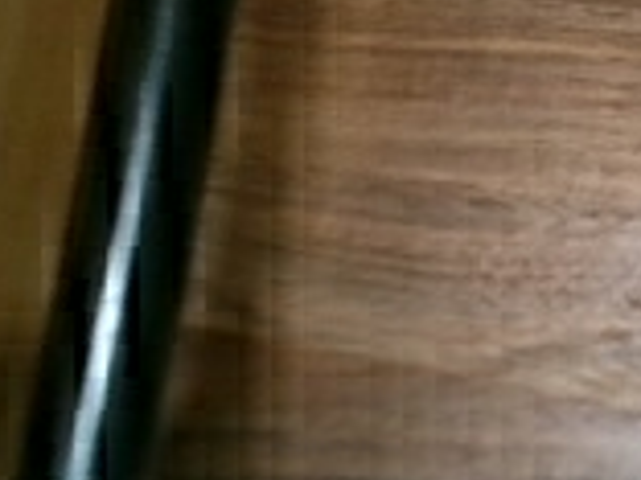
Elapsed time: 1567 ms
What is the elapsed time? 1567 ms
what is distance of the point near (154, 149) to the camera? around 23.7 cm
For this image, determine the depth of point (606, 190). around 27.6 cm
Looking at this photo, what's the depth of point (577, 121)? around 27.9 cm
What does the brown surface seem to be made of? It seems to be made of wood or a wood-look material.
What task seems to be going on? No clear task can be made out from this close, blurry view.
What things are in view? A shiny dark bar or tube and a brown wood-grain surface are in view.
